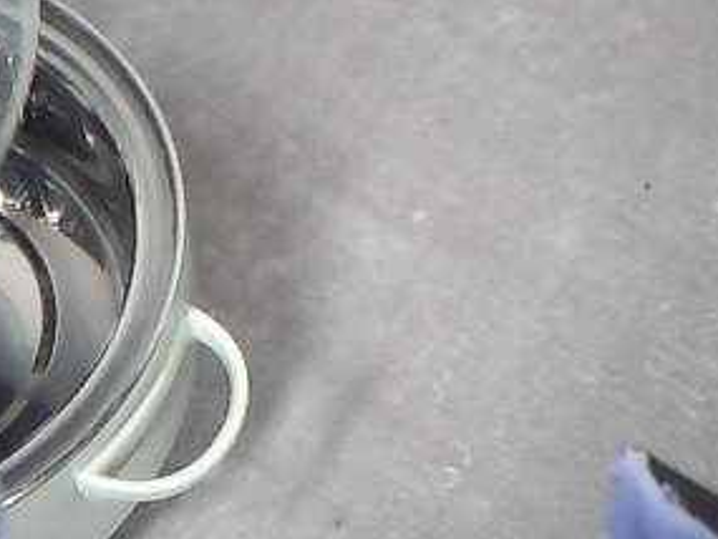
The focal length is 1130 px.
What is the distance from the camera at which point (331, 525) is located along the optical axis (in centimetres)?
48.9

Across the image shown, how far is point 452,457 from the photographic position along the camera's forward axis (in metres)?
0.510

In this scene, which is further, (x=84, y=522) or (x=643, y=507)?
(x=84, y=522)

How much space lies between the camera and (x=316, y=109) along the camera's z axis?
583 millimetres

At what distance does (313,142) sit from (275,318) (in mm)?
100

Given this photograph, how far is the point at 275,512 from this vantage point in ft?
1.600

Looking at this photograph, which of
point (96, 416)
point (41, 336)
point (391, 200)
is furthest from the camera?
point (391, 200)

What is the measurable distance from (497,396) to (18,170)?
23.6 cm

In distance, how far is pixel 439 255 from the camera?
554mm

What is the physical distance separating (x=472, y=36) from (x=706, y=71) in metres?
0.129

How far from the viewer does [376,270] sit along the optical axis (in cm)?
54.5

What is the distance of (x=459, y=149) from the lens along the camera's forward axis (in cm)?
58.3

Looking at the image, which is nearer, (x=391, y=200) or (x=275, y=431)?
(x=275, y=431)

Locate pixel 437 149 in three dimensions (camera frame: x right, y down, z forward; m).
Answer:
(0.040, -0.061, 0.581)

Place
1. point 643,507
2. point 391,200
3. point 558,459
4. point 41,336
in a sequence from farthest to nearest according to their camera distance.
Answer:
point 391,200
point 558,459
point 41,336
point 643,507

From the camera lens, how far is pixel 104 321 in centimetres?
47.5

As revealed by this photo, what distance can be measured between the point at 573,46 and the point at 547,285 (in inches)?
5.83

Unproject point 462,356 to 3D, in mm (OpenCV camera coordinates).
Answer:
(48, 41, 532)

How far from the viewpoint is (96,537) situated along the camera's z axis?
1.398 ft

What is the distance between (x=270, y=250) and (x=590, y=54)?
8.44 inches

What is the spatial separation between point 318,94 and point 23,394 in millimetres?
220

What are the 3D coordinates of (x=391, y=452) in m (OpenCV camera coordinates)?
(0.014, 0.081, 0.507)

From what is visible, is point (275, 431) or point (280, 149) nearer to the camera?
point (275, 431)
